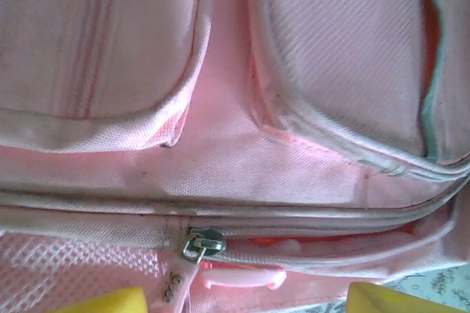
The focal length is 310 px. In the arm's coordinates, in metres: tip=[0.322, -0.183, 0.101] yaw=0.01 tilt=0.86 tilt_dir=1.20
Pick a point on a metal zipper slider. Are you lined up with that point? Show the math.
Metal zipper slider: at (202, 243)
Where the gripper would land if lowered vertically: (204, 298)
Error right in the picture ≈ -0.011 m
Error up in the picture ≈ 0.018 m
Picture right, in the arm's axes = (cos(yaw), sin(yaw)) = (cos(0.01), sin(0.01)) = (1.000, 0.010)
Picture up, in the arm's axes = (-sin(yaw), cos(yaw)) = (-0.010, 1.000)
Move = error right × picture right + error up × picture up = -0.011 × (1.000, 0.010) + 0.018 × (-0.010, 1.000) = (-0.011, 0.018) m
New position = tip + move = (0.322, -0.183) + (-0.011, 0.018) = (0.311, -0.165) m
Length of the move = √((-0.011)² + 0.018²) = 0.021 m
Lined up (within 0.02 m)? 0.021 ≥ 0.02, so no
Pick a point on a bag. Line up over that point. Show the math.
Bag: at (318, 81)
Where the gripper would land if lowered vertically: (204, 298)
Error right in the picture ≈ 0.021 m
Error up in the picture ≈ 0.072 m
Picture right, in the arm's axes = (cos(yaw), sin(yaw)) = (cos(0.01), sin(0.01)) = (1.000, 0.010)
Picture up, in the arm's axes = (-sin(yaw), cos(yaw)) = (-0.010, 1.000)
Move = error right × picture right + error up × picture up = 0.021 × (1.000, 0.010) + 0.072 × (-0.010, 1.000) = (0.020, 0.072) m
New position = tip + move = (0.322, -0.183) + (0.020, 0.072) = (0.342, -0.111) m
Length of the move = √(0.020² + 0.072²) = 0.075 m
Lined up before the move (within 0.02 m)? 0.075 ≥ 0.02, so no
